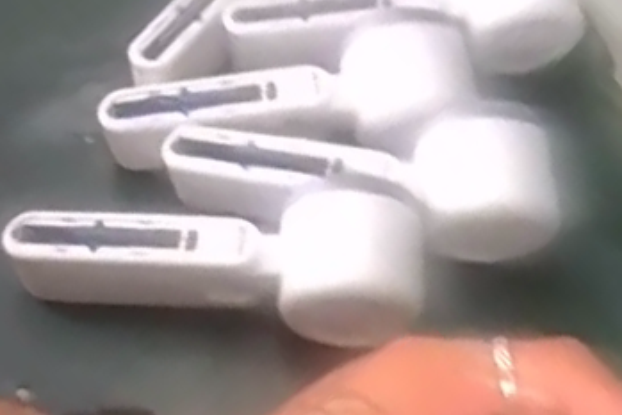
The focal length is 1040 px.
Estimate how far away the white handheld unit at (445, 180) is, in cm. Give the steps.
Endpoints: (174, 187), (564, 187)
Actual span: about 16.5 cm
Span in pixels = 564 - 174 = 390 px
Depth = focal length * actual span / span in pixels = 1040 * 16.5 / 390 = 44.0 cm
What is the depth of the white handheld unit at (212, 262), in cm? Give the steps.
Endpoints: (11, 265), (427, 265)
Actual span: about 17.2 cm
Span in pixels = 427 - 11 = 416 px
Depth = focal length * actual span / span in pixels = 1040 * 17.2 / 416 = 43.0 cm
